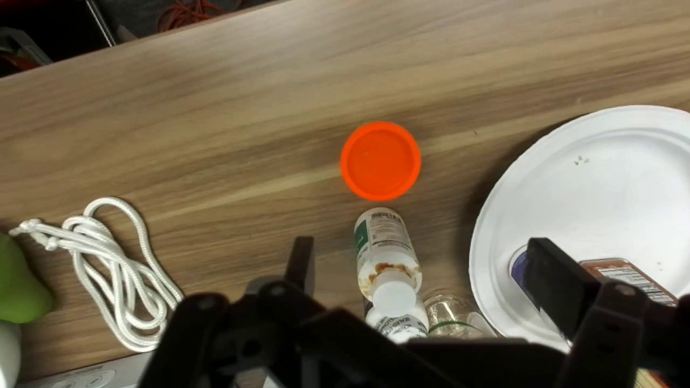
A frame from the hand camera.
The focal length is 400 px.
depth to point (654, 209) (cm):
31.9
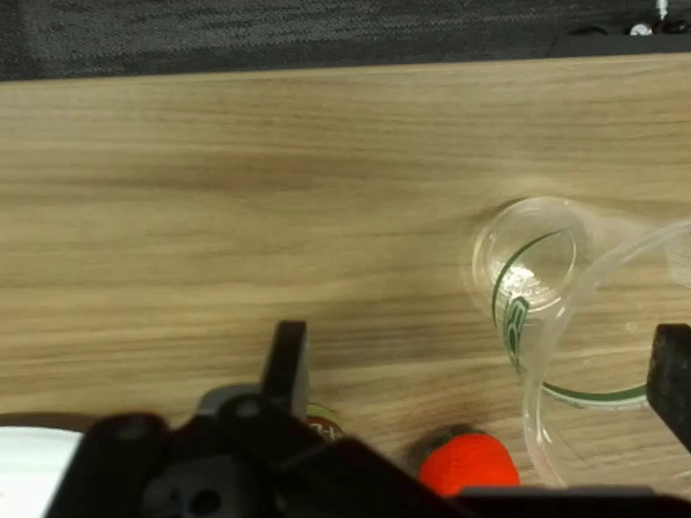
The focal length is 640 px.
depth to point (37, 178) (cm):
23.5
